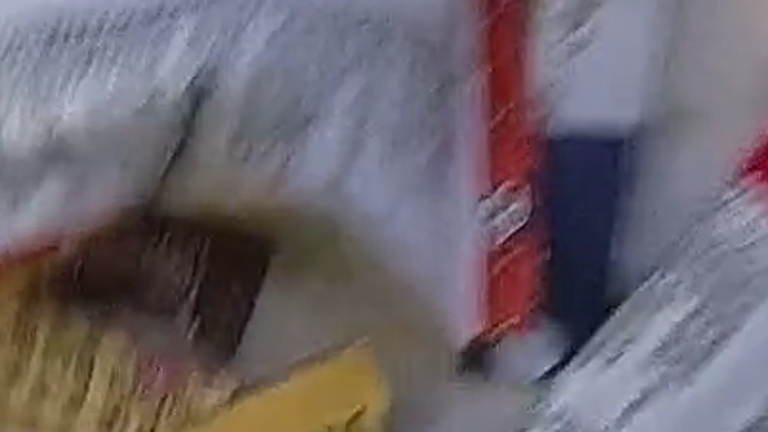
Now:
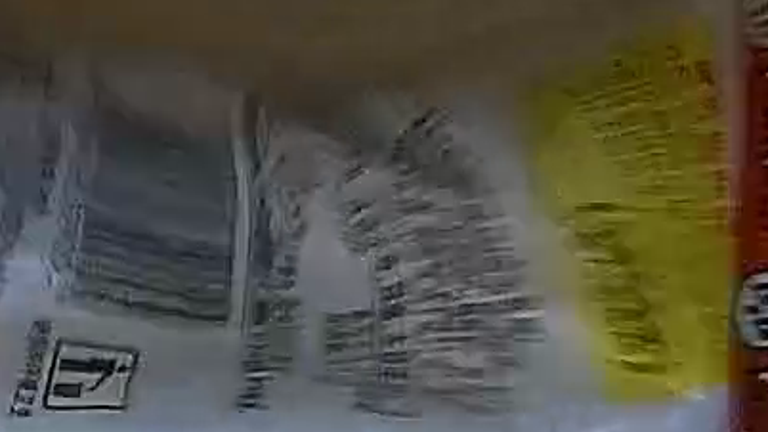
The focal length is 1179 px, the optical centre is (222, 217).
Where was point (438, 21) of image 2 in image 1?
out of view
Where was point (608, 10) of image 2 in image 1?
out of view
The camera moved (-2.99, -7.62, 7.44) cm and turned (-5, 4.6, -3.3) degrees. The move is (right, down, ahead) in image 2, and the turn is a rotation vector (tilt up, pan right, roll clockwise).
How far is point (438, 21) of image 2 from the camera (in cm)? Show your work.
Same point in image 1: out of view, so can't triangulate
Estimated depth ≈ 13.2 cm
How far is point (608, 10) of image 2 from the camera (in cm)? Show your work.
Same point in image 1: out of view, so can't triangulate
Estimated depth ≈ 12.5 cm
